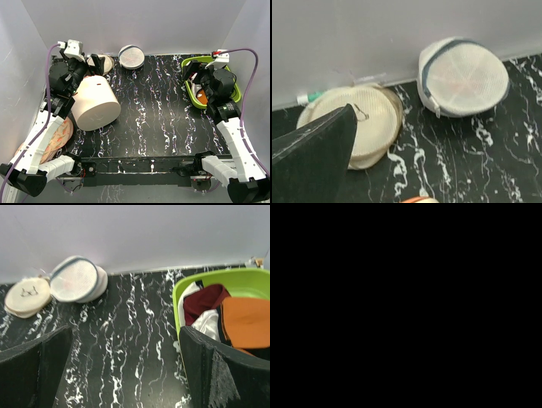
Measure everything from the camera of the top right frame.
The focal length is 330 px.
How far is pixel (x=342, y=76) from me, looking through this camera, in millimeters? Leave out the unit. 709
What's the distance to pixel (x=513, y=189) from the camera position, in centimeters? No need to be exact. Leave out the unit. 55
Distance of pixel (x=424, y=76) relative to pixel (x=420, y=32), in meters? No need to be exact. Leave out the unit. 0.12
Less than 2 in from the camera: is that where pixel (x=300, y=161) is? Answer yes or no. No.
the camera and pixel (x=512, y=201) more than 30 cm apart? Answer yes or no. Yes.
